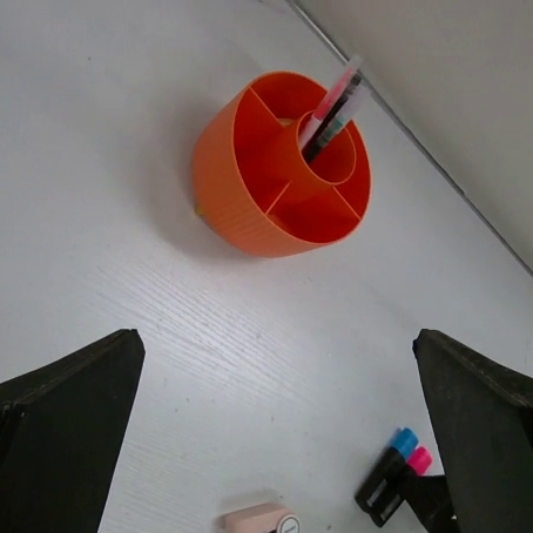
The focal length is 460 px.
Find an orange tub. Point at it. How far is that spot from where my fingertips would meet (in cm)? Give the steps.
Where the fingertips would meet: at (278, 338), depth ≈ 14.9 cm
Orange tub: at (287, 200), depth ≈ 39.4 cm
Forward = object depth - fingertip depth = 39.4 - 14.9 = 24.5 cm
Right of the fingertips ≈ -0.3 cm
Down from the fingertips ≈ -9.2 cm
Straight-line distance = sqrt(forward^2 + right^2 + down^2) = sqrt(24.5^2 + (-0.3)^2 + (-9.2)^2) = 26.2 cm
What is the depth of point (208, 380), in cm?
40.5
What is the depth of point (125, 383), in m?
0.136
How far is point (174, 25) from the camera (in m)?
0.432
